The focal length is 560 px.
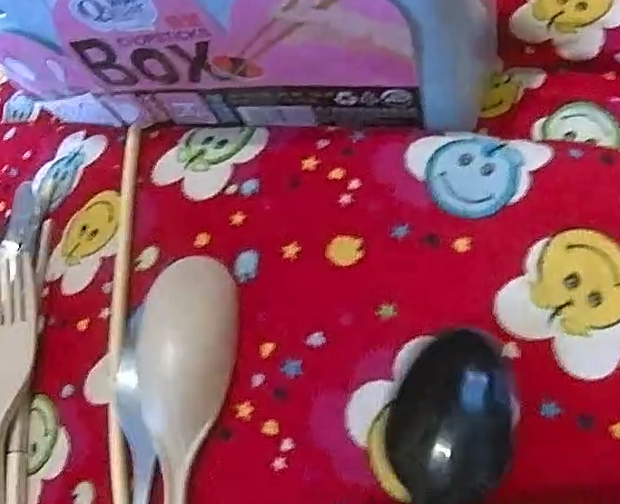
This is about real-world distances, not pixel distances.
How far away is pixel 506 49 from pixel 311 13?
0.292 ft

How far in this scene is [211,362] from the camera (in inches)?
5.56

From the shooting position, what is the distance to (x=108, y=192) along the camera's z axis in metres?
0.195

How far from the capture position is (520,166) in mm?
142

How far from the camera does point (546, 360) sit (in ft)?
0.389

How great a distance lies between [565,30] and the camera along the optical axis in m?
0.170

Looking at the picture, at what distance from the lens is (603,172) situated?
5.28 inches

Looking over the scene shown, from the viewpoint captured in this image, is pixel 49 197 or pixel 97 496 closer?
pixel 97 496

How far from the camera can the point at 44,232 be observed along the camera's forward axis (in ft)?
0.652

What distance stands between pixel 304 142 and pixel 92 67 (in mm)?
79

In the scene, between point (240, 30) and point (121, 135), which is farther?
point (121, 135)

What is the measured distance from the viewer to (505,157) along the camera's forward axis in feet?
0.475

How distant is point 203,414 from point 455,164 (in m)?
0.095

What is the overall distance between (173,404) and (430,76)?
0.363 feet

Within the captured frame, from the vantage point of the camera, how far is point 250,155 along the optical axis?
7.05 inches

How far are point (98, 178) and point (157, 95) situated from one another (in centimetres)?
4.0

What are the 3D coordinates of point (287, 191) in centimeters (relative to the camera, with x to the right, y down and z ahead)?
(-0.7, -1.8, 16.7)

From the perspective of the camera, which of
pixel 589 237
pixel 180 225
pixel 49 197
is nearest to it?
pixel 589 237

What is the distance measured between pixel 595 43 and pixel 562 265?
0.094 meters

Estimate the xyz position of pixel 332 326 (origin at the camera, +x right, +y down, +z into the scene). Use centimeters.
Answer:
(0.6, 1.9, 14.1)

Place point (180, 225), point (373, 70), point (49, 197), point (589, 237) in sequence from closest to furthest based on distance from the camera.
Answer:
point (589, 237) < point (373, 70) < point (180, 225) < point (49, 197)

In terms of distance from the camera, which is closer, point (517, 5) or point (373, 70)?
point (373, 70)

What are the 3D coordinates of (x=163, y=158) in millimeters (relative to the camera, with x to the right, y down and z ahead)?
(-52, -35, 193)
